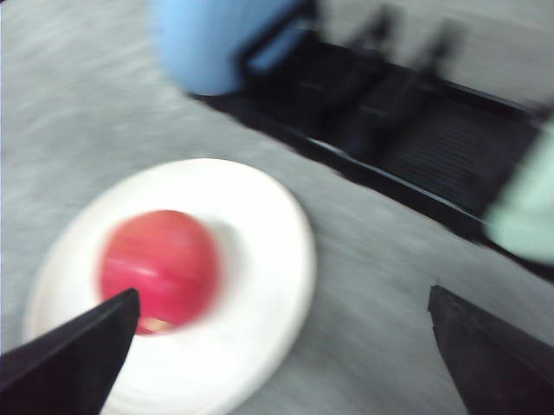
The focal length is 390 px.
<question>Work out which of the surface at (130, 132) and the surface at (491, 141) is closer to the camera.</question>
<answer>The nearer one is the surface at (491, 141).</answer>
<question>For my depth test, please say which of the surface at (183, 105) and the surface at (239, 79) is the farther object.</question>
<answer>The surface at (183, 105) is further.</answer>
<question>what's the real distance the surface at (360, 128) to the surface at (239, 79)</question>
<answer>10.8 centimeters</answer>
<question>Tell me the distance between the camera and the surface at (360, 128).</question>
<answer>Maybe 31.6 centimeters.</answer>
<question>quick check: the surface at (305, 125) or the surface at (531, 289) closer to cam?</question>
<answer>The surface at (531, 289), it seems.</answer>
